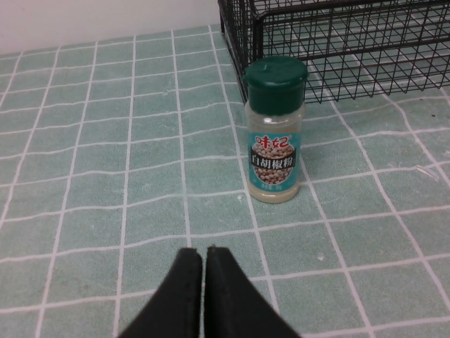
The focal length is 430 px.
Judging by the image, how wide do you think the shaker jar is? Tell me briefly.
Approximately 1.3 inches.

Let me know the length of the shaker jar. Answer in a sentence.
I'd say 4.0 inches.

Estimate the camera's range to the shaker jar. Tell me briefly.
Somewhere near 10.5 inches.

